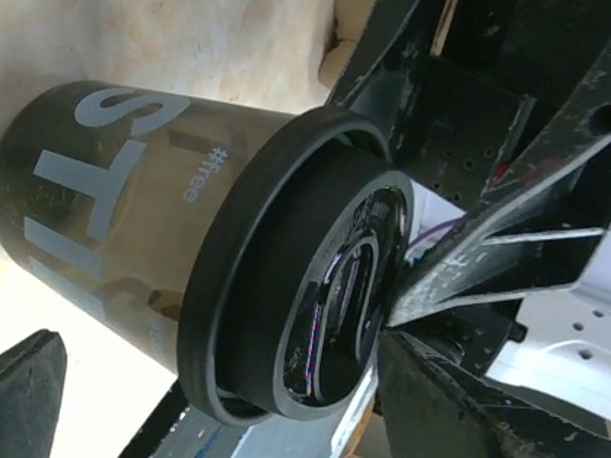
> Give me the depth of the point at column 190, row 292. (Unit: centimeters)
14.2
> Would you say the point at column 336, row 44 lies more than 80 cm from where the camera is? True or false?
false
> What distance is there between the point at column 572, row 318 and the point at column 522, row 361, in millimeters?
50
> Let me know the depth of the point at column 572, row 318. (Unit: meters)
0.449
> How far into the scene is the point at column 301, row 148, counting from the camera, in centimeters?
15.2
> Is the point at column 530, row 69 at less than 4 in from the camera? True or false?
false
